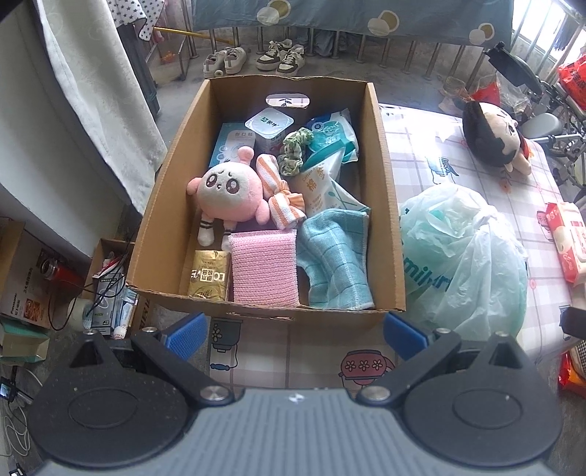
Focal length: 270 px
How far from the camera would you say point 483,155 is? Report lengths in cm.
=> Point 483,155 sits about 42.8 cm away.
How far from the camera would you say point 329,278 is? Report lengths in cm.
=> Point 329,278 sits about 30.9 cm away.
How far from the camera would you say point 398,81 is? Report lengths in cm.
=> Point 398,81 sits about 129.3 cm away.
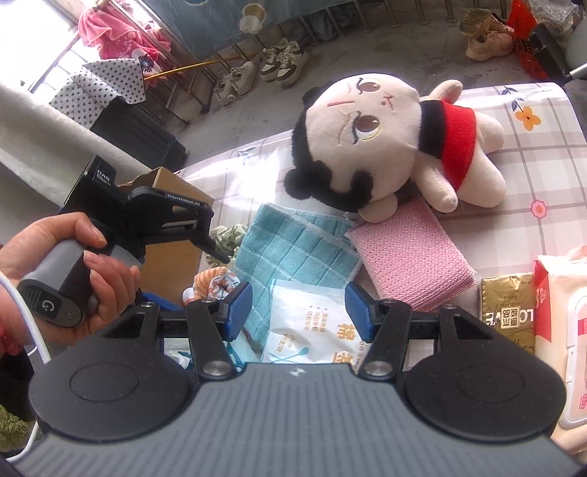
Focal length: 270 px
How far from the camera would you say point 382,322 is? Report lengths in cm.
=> Point 382,322 sits about 9.7 cm away.
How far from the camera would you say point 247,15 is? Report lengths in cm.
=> Point 247,15 sits about 120.9 cm away.
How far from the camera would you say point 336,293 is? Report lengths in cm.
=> Point 336,293 sits about 26.1 cm away.
